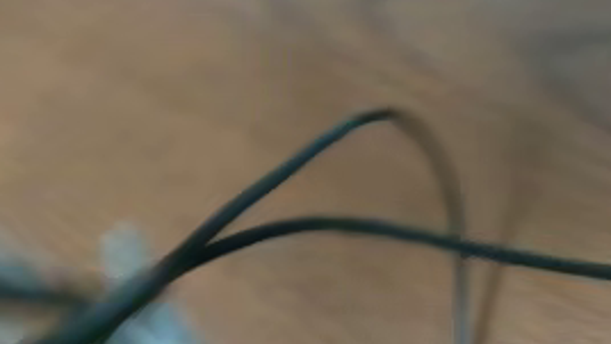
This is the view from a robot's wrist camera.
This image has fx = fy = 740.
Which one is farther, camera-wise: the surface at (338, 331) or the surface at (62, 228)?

surface at (62, 228)

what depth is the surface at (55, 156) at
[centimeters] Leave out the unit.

53.1

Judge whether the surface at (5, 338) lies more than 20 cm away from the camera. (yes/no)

Yes

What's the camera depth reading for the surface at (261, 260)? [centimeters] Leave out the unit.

42.9

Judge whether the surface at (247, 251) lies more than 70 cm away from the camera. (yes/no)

No

